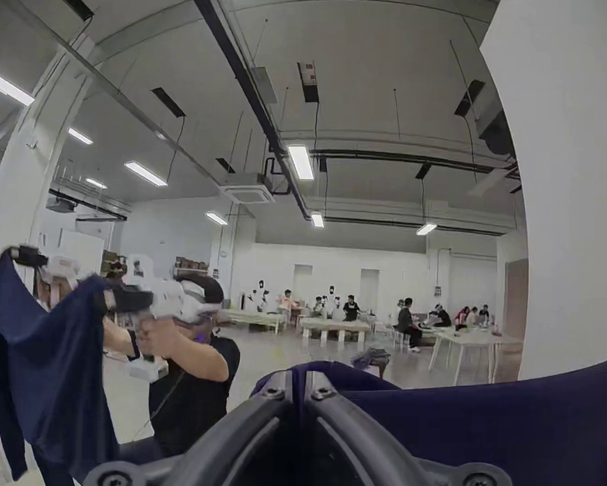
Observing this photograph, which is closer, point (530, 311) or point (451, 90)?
point (530, 311)

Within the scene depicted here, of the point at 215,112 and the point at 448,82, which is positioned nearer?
the point at 448,82

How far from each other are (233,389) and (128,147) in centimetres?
764.8

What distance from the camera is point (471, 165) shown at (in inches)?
155.57

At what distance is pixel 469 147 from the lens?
558.6 cm

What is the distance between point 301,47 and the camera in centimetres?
377.9

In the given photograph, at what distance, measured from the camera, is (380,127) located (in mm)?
5744

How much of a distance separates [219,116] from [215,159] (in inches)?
88.33

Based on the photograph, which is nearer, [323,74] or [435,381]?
[435,381]

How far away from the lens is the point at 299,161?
4237mm

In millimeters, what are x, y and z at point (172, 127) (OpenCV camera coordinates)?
(-3497, -3196, 6104)

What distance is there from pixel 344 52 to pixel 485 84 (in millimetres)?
2705

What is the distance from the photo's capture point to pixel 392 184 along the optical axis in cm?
868.3

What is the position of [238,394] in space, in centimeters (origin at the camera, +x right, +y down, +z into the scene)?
(-81.6, 185.7, 279.7)

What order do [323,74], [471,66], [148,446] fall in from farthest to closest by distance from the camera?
[323,74]
[471,66]
[148,446]

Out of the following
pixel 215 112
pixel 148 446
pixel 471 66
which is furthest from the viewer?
pixel 215 112

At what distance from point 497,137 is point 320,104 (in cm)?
389.5

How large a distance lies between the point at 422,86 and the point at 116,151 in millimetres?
8702

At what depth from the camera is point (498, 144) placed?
2476 millimetres

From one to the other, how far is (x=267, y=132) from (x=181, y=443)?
3.917 m

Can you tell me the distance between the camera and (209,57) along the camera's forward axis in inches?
153.77

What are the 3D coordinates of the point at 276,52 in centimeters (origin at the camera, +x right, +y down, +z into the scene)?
(-46.8, -345.4, 391.8)

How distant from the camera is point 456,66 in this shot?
351.4cm
